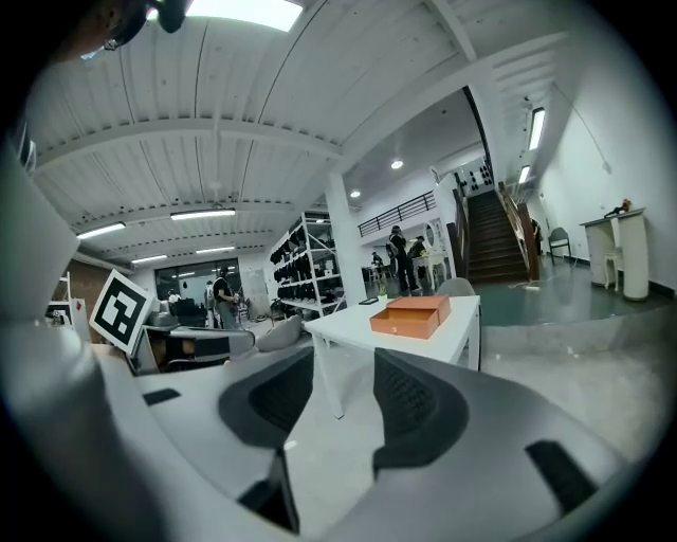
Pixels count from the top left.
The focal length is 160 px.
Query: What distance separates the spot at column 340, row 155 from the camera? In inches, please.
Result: 81.7 in
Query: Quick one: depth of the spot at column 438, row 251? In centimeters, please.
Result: 325.5 cm
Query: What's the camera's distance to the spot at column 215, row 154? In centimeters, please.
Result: 155.9 cm
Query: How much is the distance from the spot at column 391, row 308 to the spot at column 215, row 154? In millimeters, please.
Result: 2801 mm
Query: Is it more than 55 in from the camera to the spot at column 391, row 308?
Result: no
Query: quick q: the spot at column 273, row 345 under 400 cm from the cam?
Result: yes
